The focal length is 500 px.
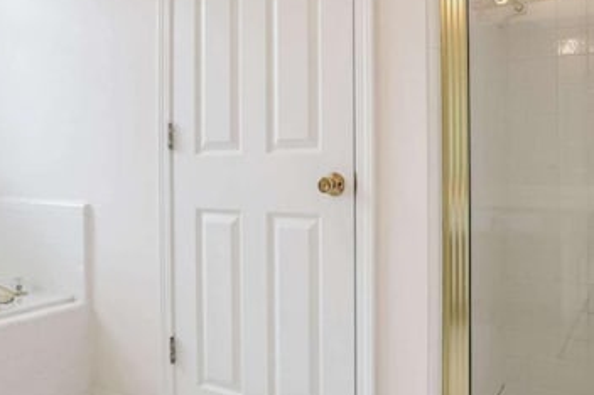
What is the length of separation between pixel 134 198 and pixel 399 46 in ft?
3.86

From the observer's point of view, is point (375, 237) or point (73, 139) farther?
point (73, 139)

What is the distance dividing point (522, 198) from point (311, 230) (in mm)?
783

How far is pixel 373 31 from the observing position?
138 centimetres

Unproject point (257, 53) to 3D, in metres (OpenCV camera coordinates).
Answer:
(-0.12, -0.47, 1.61)

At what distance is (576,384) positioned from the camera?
180 cm

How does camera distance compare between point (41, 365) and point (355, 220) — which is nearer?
point (355, 220)

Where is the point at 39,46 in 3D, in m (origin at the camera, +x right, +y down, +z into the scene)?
(-1.13, -0.67, 2.25)

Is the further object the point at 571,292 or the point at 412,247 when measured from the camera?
the point at 571,292

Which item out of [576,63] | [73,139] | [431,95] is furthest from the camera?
[73,139]

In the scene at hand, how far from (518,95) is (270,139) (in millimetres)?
903

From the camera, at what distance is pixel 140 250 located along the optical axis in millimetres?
1964

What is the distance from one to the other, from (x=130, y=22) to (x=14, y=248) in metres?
1.20

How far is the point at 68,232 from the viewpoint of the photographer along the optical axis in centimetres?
217

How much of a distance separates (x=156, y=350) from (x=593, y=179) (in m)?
1.74

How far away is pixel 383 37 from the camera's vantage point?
138 centimetres

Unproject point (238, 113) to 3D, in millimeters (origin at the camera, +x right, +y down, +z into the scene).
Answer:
(-190, -282, 1671)

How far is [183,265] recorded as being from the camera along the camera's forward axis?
1.83m

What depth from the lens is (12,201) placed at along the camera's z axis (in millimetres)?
2390

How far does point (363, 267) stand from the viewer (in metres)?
1.43

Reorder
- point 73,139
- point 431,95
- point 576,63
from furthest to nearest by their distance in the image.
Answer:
point 73,139, point 576,63, point 431,95

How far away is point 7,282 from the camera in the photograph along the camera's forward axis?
2.42 m

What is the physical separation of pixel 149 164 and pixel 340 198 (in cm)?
83
